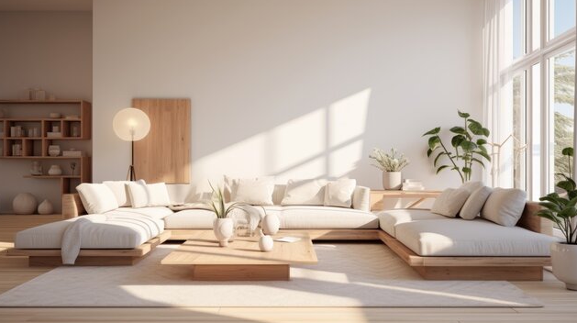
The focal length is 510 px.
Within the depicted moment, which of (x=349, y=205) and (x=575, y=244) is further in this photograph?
(x=349, y=205)

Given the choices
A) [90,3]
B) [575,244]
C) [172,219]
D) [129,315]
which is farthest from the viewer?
[90,3]

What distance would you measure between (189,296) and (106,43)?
514 centimetres

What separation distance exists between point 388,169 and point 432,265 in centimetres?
312

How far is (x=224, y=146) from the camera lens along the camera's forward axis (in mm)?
7443

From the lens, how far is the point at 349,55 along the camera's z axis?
7.50 metres

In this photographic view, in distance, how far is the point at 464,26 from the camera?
7496mm

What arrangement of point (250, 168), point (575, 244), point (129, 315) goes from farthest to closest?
point (250, 168) > point (575, 244) > point (129, 315)

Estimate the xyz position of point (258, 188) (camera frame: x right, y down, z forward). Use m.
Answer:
(-0.40, 0.36, 6.70)

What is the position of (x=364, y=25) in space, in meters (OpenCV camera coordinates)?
(1.12, -2.01, 7.51)

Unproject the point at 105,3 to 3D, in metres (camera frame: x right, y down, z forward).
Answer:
(-2.68, -2.32, 7.47)

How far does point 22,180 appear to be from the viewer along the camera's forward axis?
9.26 m

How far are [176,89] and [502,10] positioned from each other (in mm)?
4656

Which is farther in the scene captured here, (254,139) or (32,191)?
(32,191)

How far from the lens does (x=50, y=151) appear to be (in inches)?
352

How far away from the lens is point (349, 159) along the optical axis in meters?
7.46

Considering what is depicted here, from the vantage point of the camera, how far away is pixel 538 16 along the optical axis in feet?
20.2

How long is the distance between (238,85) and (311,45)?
4.05 ft

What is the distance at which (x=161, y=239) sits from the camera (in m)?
5.31

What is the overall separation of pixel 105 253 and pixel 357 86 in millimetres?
4395

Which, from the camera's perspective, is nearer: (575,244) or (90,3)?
(575,244)

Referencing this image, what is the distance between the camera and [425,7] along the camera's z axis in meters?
7.51

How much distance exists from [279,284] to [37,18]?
25.7 ft
